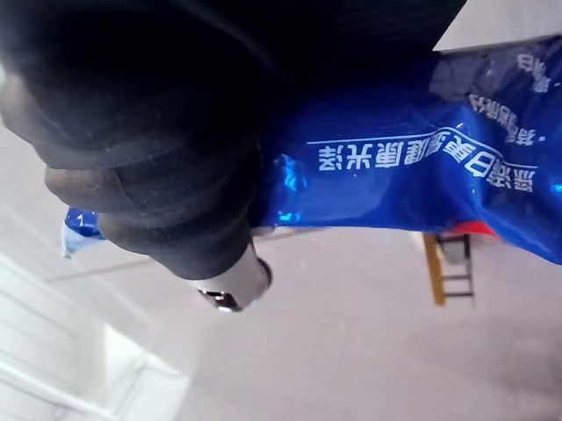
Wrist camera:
In the actual world, the point at (536, 34) is how far from the blue tube seen at (404, 184)? Reply in plain English. Answer: They're about 294 mm apart.
In the actual world, the point at (26, 33) is how far from the point at (410, 26)? Reply in plain English. Answer: They're about 75 mm apart.
In the actual world, the point at (409, 32) is how far from the point at (449, 211)? Reply in plain English. Answer: They're about 60 mm apart.
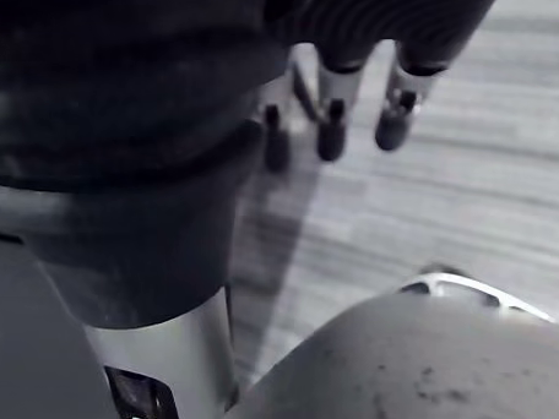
In the actual world, the point at (253, 240) is how far from the point at (551, 52)? Reply in plain English. Answer: They're about 538 mm apart.
In the actual world, the point at (548, 395) is how far from the point at (222, 228)? Reply in plain English. Answer: They're about 98 mm apart.
In the actual world, the point at (125, 358) is how far from the point at (213, 347)? Reply in plain English. Answer: They're about 17 mm apart.
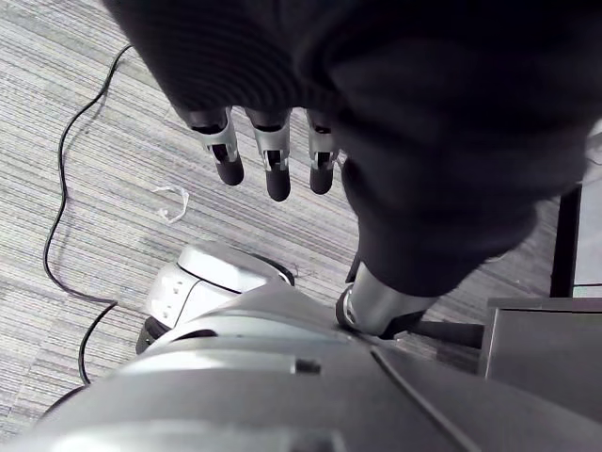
In the actual world, the floor seen at (85, 113) is how far from the point at (101, 119)? Reply in plain English. Answer: They're about 26 mm apart.
In the actual world, the point at (151, 195) is how far from the point at (585, 207)? Reply in plain English. Answer: They're about 1005 mm apart.
In the actual world, the point at (541, 385) is how far from the point at (49, 52)? Reply in plain English. Answer: They're about 870 mm apart.
